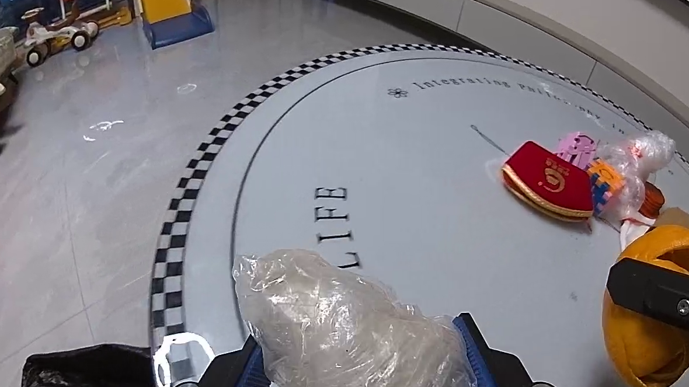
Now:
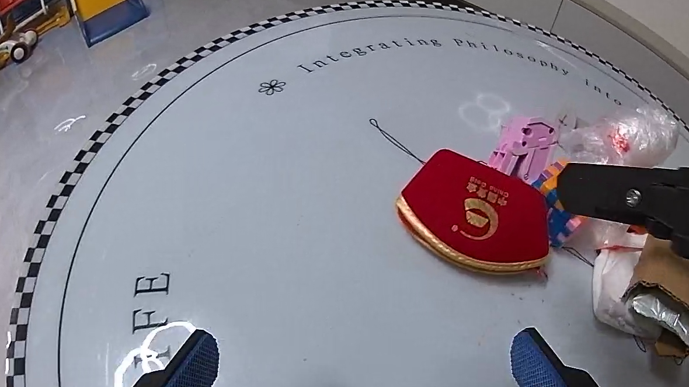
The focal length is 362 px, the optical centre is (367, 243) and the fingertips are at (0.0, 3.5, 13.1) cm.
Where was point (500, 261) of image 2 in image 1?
[567, 207]
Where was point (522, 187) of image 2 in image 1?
[577, 168]
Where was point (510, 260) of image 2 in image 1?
[572, 208]
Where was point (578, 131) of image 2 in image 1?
[608, 146]
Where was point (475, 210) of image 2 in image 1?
[551, 175]
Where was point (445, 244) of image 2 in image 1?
[534, 192]
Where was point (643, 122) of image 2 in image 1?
[651, 140]
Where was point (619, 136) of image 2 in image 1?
[635, 147]
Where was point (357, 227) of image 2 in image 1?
[472, 182]
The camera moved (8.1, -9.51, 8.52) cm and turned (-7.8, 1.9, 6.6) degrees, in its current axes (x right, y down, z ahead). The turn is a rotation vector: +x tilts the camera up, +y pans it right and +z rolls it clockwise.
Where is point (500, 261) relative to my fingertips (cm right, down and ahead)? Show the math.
Match in image 1: (567, 207)
Lens distortion: too large to triangulate
Depth by eye ≈ 18.2 cm
Right of the camera ≈ 7.0 cm
Down from the camera ≈ 0.9 cm
From the fingertips = (right, down, depth) - fingertips = (7.0, 0.9, 18.2) - (0.0, 3.5, 13.1) = (7.0, -2.6, 5.1) cm
Between the fingers? no
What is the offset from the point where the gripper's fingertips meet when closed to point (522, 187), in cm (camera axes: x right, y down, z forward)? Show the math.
Match in image 1: (577, 168)
Lens distortion: too large to triangulate
Depth by eye ≈ 19.1 cm
Right of the camera ≈ 8.9 cm
Down from the camera ≈ -3.2 cm
From the fingertips = (right, down, depth) - fingertips = (8.9, -3.2, 19.1) - (0.0, 3.5, 13.1) = (8.9, -6.7, 6.0) cm
Between the fingers? no
